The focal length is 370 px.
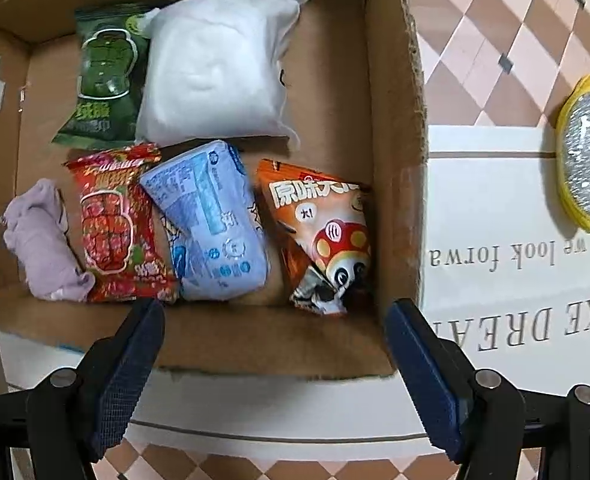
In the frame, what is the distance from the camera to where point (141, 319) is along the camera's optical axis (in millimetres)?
96

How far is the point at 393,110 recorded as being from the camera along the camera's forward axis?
0.183 m

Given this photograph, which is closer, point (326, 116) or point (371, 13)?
point (371, 13)

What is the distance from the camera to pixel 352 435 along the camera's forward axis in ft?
0.887

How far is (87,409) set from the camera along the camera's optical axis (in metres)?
0.064

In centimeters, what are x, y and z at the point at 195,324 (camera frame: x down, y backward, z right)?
(5.2, -21.5, -6.0)

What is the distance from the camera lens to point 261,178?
0.212m

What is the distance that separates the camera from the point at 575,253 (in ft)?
0.804

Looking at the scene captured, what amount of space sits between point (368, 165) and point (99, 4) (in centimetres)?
25.1

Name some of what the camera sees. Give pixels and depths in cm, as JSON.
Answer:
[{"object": "yellow-rimmed silver scourer", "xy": [583, 152], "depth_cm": 21.2}, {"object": "white pillow pack", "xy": [216, 68], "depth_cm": 19.7}]

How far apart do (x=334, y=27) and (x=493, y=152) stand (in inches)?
6.08

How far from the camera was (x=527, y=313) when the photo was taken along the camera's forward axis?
0.252 metres

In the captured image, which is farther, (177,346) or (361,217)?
(361,217)

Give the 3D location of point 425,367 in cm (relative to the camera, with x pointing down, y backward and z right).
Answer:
(3.2, -8.4, 3.2)

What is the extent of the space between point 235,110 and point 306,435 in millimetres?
251

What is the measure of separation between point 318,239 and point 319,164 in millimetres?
67

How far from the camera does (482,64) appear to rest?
24.2 centimetres

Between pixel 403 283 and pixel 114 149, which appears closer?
pixel 403 283
